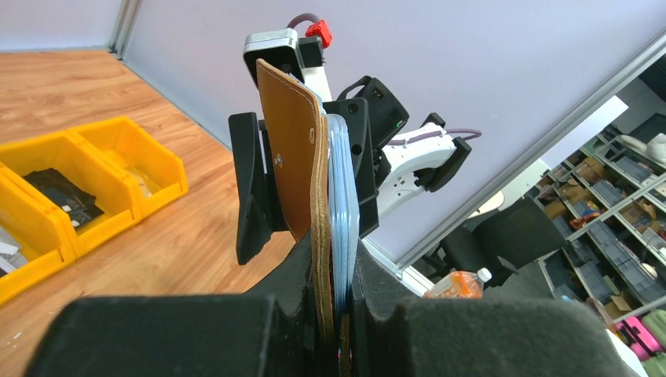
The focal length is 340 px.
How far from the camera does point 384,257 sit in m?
1.008

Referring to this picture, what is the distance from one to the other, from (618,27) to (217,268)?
927mm

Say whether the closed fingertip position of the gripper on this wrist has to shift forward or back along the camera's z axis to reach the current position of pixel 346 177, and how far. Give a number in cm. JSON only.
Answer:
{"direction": "back", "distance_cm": 4.2}

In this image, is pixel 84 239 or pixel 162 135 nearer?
pixel 84 239

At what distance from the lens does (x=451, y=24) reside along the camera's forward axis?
74.5 cm

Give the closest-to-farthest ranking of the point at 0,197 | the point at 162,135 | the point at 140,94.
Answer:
1. the point at 0,197
2. the point at 162,135
3. the point at 140,94

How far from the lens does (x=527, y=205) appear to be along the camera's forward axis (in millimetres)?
2651

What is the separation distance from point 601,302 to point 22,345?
16.129 feet

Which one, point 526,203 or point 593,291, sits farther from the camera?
point 593,291

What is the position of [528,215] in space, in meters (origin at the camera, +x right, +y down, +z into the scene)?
(1.447, 0.180, 2.567)

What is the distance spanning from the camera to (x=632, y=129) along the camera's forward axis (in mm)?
5140

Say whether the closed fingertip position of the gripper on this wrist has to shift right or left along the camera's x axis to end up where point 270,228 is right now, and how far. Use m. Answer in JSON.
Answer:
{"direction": "left", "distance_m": 0.054}

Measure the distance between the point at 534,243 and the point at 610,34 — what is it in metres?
1.986

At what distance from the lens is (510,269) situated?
2.259 metres

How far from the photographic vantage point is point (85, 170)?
1.796 ft

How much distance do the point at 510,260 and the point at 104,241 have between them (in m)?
2.497

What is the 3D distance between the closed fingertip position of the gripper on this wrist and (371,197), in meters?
0.120

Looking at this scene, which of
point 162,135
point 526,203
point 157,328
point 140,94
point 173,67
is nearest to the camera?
point 157,328

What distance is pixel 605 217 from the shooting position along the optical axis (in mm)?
4415

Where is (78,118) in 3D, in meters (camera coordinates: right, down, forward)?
(-0.523, -0.146, 0.672)

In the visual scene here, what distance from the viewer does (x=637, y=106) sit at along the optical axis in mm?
4998

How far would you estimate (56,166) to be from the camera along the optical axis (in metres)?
0.558

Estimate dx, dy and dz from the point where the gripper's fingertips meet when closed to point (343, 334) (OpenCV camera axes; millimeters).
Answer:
(2, 20, -58)

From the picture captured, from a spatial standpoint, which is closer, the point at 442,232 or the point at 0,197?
the point at 0,197

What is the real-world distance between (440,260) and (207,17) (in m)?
2.395

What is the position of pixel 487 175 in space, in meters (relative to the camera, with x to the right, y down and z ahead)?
(0.380, -0.042, 0.866)

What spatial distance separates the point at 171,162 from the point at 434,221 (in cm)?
67.2
